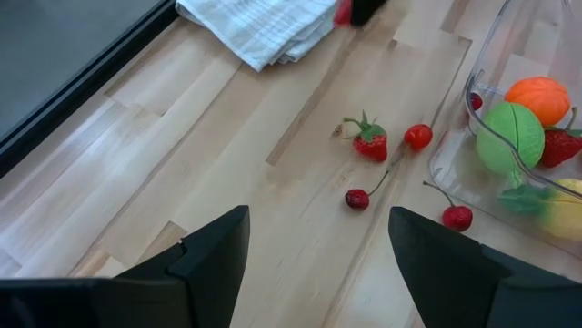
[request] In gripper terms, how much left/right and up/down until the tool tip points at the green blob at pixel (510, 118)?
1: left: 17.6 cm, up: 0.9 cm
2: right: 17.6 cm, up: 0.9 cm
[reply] 2
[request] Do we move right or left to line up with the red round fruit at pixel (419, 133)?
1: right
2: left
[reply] 1
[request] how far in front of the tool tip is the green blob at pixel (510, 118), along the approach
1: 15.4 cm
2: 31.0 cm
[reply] 1
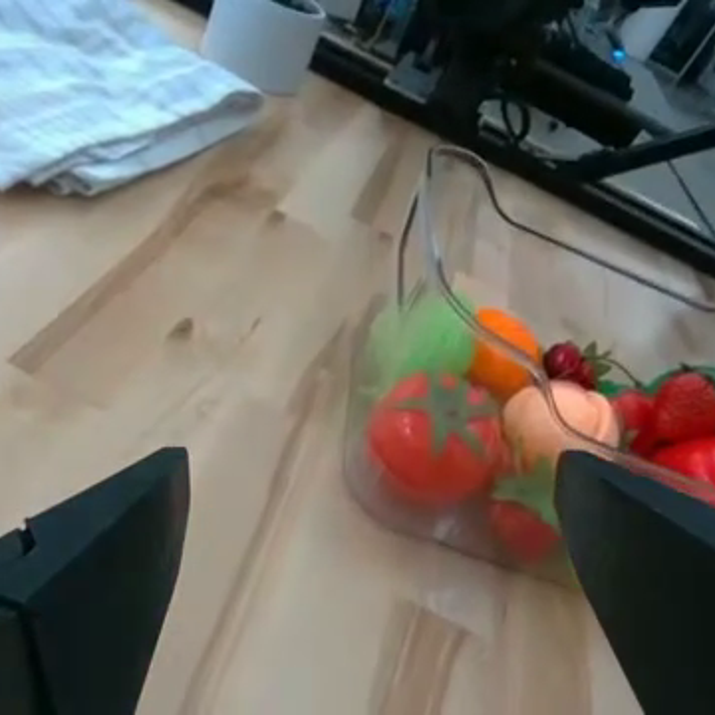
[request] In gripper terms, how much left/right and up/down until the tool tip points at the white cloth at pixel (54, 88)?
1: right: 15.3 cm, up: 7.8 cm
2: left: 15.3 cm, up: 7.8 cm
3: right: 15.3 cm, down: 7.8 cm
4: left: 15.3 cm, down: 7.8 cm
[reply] 2
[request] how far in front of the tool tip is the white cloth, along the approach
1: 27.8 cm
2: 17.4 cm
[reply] 1
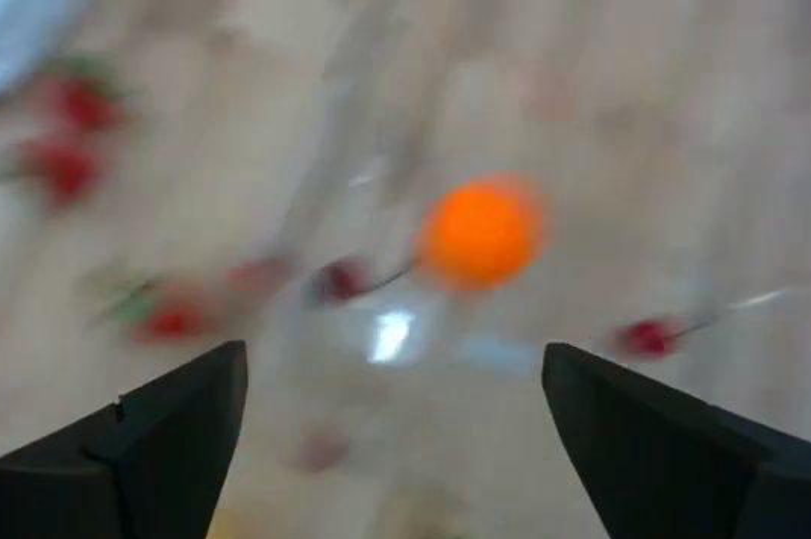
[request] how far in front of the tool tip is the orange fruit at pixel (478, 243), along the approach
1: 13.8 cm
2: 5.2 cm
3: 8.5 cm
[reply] 1
